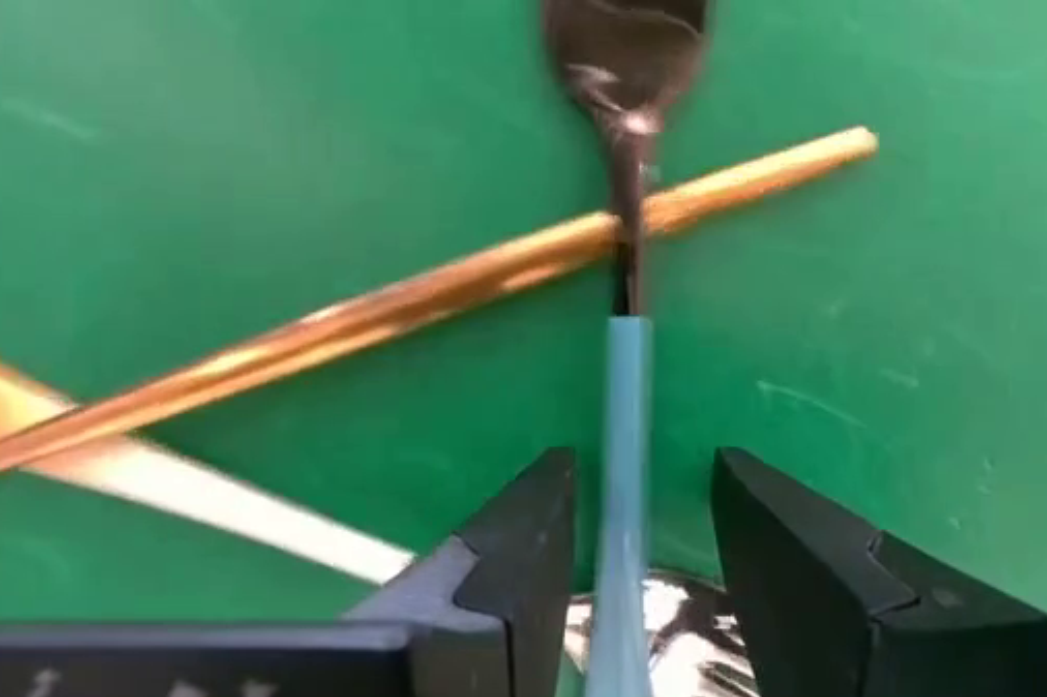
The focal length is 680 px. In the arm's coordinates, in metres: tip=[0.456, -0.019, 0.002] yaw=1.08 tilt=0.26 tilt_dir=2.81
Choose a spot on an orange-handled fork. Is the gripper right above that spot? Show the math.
Orange-handled fork: at (21, 422)
Going straight down, the gripper lands at: (658, 484)
Gap right in the picture: about -0.100 m
Gap up in the picture: about 0.010 m
Picture right, in the arm's axes = (cos(yaw), sin(yaw)) = (cos(1.08), sin(1.08)) = (0.471, 0.882)
Picture up, in the arm's axes = (-sin(yaw), cos(yaw)) = (-0.882, 0.471)
Move = gap right * picture right + gap up * picture up = -0.100 * (0.471, 0.882) + 0.010 * (-0.882, 0.471) = (-0.056, -0.083) m
Target = tip + move = (0.456, -0.019) + (-0.056, -0.083) = (0.400, -0.102) m
Distance to move = sqrt((-0.056)^2 + (-0.083)^2) = 0.100 m
Lined up (within 0.02 m)? 0.100 >= 0.02, so no
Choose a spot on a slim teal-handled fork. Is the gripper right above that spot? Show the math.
Slim teal-handled fork: at (623, 394)
Going straight down, the gripper lands at: (658, 484)
Gap right in the picture: about -0.006 m
Gap up in the picture: about 0.015 m
Picture right, in the arm's axes = (cos(yaw), sin(yaw)) = (cos(1.08), sin(1.08)) = (0.471, 0.882)
Picture up, in the arm's axes = (-sin(yaw), cos(yaw)) = (-0.882, 0.471)
Move = gap right * picture right + gap up * picture up = -0.006 * (0.471, 0.882) + 0.015 * (-0.882, 0.471) = (-0.016, 0.002) m
Target = tip + move = (0.456, -0.019) + (-0.016, 0.002) = (0.440, -0.017) m
Distance to move = sqrt((-0.016)^2 + 0.002^2) = 0.016 m
Lined up (within 0.02 m)? 0.016 < 0.02, so yes
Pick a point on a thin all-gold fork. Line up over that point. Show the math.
Thin all-gold fork: at (433, 300)
Going straight down, the gripper lands at: (658, 484)
Gap right in the picture: about -0.036 m
Gap up in the picture: about 0.029 m
Picture right, in the arm's axes = (cos(yaw), sin(yaw)) = (cos(1.08), sin(1.08)) = (0.471, 0.882)
Picture up, in the arm's axes = (-sin(yaw), cos(yaw)) = (-0.882, 0.471)
Move = gap right * picture right + gap up * picture up = -0.036 * (0.471, 0.882) + 0.029 * (-0.882, 0.471) = (-0.043, -0.018) m
Target = tip + move = (0.456, -0.019) + (-0.043, -0.018) = (0.413, -0.037) m
Distance to move = sqrt((-0.043)^2 + (-0.018)^2) = 0.047 m
Lined up already (within 0.02 m)? 0.047 >= 0.02, so no
